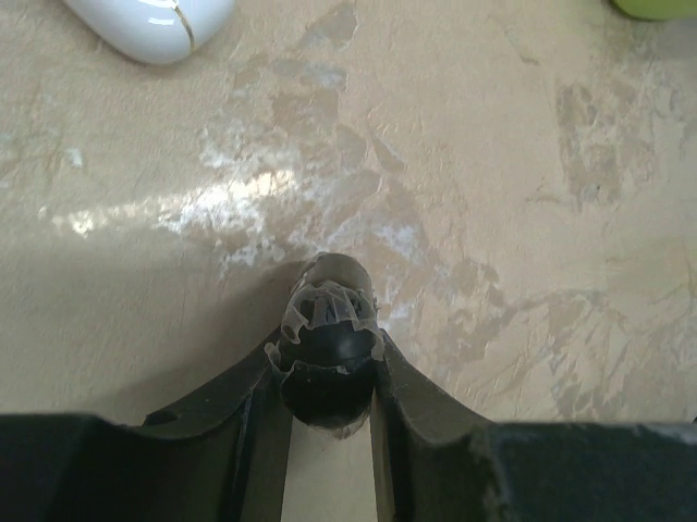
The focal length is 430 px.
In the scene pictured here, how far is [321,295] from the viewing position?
0.103m

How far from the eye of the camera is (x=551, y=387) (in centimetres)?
24.5

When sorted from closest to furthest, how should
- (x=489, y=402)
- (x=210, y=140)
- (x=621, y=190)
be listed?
1. (x=210, y=140)
2. (x=489, y=402)
3. (x=621, y=190)

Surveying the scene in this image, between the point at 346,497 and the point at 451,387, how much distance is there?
68 mm

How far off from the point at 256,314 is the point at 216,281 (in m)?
0.018

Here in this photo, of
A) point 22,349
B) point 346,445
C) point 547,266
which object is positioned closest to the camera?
point 22,349

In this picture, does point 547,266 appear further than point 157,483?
Yes

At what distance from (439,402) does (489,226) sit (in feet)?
0.501

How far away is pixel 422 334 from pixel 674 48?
369 millimetres

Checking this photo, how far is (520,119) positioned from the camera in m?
0.234

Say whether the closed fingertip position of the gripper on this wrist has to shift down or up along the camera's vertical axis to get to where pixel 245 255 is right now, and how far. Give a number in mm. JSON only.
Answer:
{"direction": "up", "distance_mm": 28}

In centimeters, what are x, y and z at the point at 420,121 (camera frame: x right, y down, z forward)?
(3.0, -6.5, 19.2)

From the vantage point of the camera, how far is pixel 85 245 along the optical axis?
11.8 centimetres

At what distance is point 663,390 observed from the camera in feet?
1.097

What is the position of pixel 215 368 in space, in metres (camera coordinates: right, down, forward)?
(-0.046, 0.034, 0.138)

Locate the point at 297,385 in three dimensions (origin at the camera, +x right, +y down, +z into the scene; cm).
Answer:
(-1.3, 2.8, 9.6)

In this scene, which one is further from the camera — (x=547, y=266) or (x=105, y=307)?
(x=547, y=266)

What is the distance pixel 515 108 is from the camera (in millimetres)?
231

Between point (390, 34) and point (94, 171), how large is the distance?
0.132m

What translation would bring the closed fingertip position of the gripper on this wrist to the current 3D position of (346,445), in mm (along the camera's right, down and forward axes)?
(5, 46, 17)

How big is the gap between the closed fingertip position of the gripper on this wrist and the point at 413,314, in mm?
50

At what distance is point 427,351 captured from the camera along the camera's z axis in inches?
7.51

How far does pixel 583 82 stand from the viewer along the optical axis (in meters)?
0.273

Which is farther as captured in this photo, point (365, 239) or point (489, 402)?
point (489, 402)

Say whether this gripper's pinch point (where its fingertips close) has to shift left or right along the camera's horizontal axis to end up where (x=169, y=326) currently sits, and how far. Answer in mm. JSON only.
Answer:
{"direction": "left", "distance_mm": 49}

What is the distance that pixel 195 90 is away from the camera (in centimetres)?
13.6

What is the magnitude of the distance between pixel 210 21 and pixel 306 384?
0.352ft
